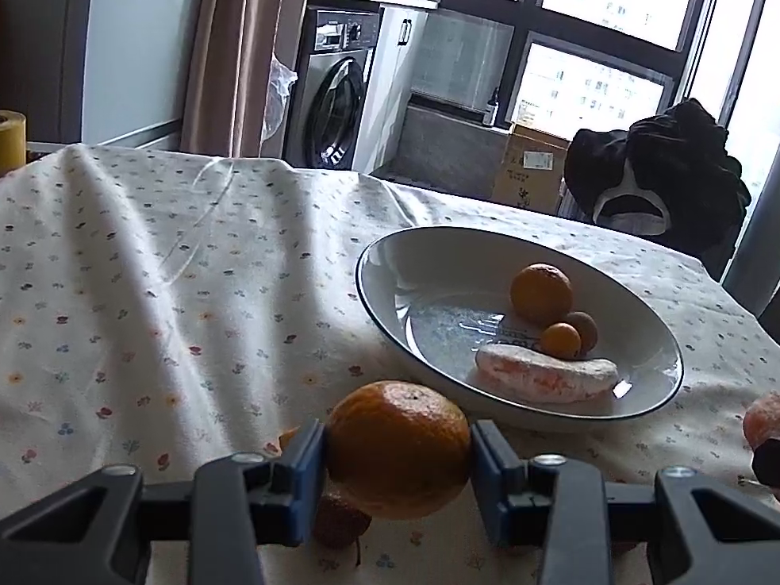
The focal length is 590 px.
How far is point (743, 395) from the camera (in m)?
0.384
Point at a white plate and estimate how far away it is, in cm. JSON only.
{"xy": [432, 288], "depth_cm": 39.7}
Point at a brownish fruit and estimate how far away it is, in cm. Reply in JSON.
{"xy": [582, 320], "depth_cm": 37.7}
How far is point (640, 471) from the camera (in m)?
0.297
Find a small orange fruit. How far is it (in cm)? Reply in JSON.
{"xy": [397, 442], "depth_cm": 12.9}
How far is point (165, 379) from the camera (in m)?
0.265
